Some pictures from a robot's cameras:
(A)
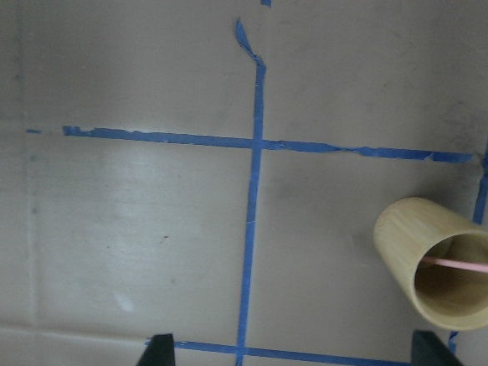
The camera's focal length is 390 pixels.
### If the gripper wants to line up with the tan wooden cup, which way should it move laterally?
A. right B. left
A

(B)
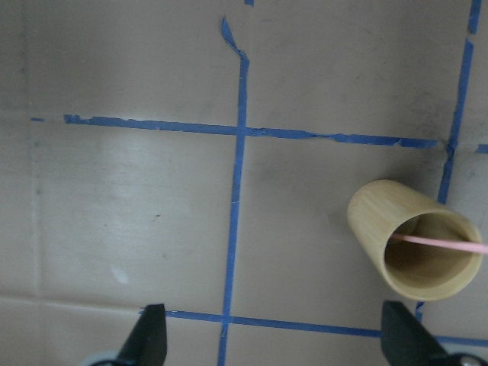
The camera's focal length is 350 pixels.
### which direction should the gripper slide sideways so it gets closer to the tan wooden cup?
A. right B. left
A

